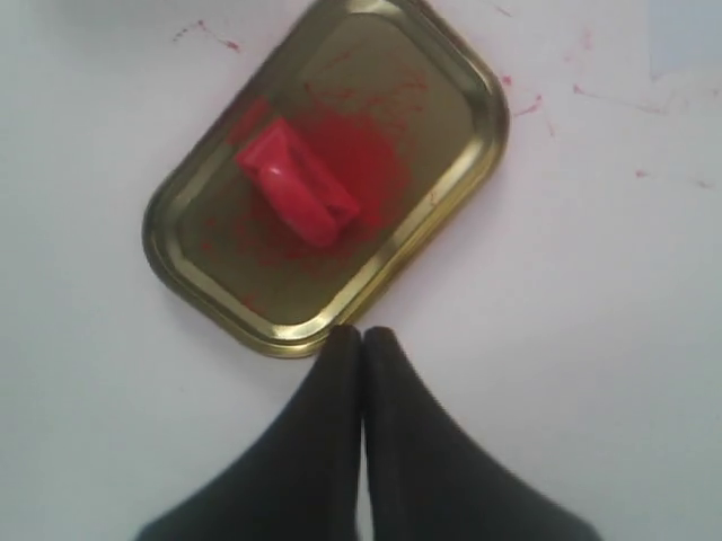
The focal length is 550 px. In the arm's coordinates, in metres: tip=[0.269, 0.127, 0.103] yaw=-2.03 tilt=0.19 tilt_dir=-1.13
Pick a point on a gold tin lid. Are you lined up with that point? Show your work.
Gold tin lid: pixel (372, 79)
Going straight down, the gripper lands at: (322, 274)
Error right in the picture ≈ 0.018 m
Error up in the picture ≈ 0.075 m
Picture right, in the arm's axes = (cos(yaw), sin(yaw)) = (cos(-2.03), sin(-2.03)) = (-0.443, -0.896)
Picture up, in the arm's axes = (-sin(yaw), cos(yaw)) = (0.896, -0.443)
Move = error right × picture right + error up × picture up = 0.018 × (-0.443, -0.896) + 0.075 × (0.896, -0.443) = (0.059, -0.049) m
New position = tip + move = (0.269, 0.127) + (0.059, -0.049) = (0.328, 0.078) m
Length of the move = √(0.059² + (-0.049)²) = 0.077 m
Lined up (within 0.02 m)? 0.077 ≥ 0.02, so no
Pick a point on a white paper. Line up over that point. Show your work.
White paper: pixel (685, 27)
Going straight down, the gripper lands at: (322, 274)
Error right in the picture ≈ 0.140 m
Error up in the picture ≈ 0.097 m
Picture right, in the arm's axes = (cos(yaw), sin(yaw)) = (cos(-2.03), sin(-2.03)) = (-0.443, -0.896)
Picture up, in the arm's axes = (-sin(yaw), cos(yaw)) = (0.896, -0.443)
Move = error right × picture right + error up × picture up = 0.140 × (-0.443, -0.896) + 0.097 × (0.896, -0.443) = (0.025, -0.168) m
New position = tip + move = (0.269, 0.127) + (0.025, -0.168) = (0.294, -0.041) m
Length of the move = √(0.025² + (-0.168)²) = 0.170 m
Lined up before moving (within 0.02 m)? 0.170 ≥ 0.02, so no
